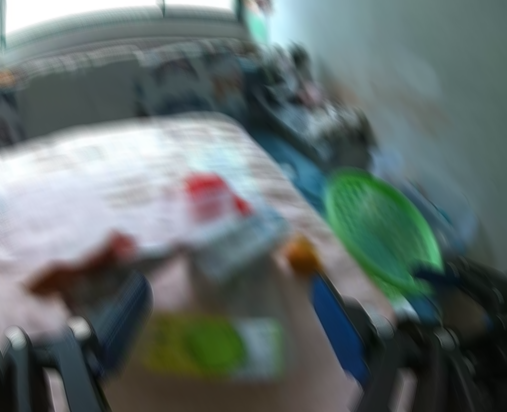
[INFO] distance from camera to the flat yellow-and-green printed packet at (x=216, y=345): 6 inches
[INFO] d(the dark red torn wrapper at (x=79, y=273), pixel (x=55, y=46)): 76 inches
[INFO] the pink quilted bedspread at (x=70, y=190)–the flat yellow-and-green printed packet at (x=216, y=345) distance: 13 inches
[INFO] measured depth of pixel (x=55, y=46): 40 inches
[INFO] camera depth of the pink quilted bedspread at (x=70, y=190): 12 inches
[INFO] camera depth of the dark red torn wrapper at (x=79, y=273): 6 inches
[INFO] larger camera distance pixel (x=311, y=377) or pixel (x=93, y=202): Pixel (x=93, y=202)
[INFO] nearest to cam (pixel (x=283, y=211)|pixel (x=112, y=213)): Pixel (x=112, y=213)
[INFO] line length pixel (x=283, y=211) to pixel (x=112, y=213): 9 inches
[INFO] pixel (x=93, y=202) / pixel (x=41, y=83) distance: 38 inches
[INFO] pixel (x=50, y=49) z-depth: 39 inches
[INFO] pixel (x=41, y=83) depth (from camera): 26 inches
